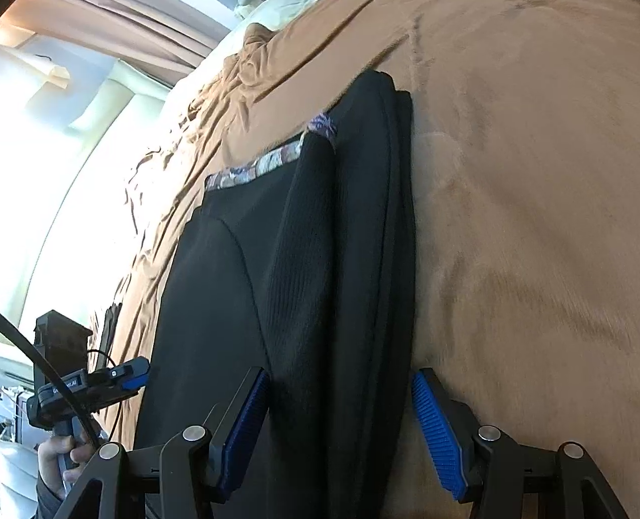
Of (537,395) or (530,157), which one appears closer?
(537,395)

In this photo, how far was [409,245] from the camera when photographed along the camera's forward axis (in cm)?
13.9

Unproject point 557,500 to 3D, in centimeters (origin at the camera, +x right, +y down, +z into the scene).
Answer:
(5.4, 5.4, 4.0)

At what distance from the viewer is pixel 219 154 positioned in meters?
0.498

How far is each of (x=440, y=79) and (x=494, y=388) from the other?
0.195 m

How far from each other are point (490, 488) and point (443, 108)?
0.626 ft

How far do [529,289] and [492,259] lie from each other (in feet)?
0.065

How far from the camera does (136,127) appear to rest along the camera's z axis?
141.3cm

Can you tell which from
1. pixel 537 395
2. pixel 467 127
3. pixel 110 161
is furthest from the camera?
pixel 110 161

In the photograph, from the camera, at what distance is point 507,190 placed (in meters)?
0.118

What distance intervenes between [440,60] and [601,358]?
22.1 centimetres

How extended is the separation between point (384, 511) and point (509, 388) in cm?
7.6

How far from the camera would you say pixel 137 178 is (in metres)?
0.953

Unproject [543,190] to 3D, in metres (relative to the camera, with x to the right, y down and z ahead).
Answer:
(0.092, -0.032, 0.106)

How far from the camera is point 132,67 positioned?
1.251 m

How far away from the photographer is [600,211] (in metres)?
0.084

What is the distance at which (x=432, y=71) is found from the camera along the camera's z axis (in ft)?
0.627

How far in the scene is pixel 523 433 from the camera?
7.4 centimetres

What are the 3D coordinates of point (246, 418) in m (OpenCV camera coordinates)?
(-0.023, 0.048, 0.085)

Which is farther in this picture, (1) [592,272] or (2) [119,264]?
(2) [119,264]

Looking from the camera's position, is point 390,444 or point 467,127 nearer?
point 390,444

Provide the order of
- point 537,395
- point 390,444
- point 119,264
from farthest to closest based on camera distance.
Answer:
point 119,264 > point 390,444 > point 537,395

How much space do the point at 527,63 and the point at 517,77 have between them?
0.057 ft
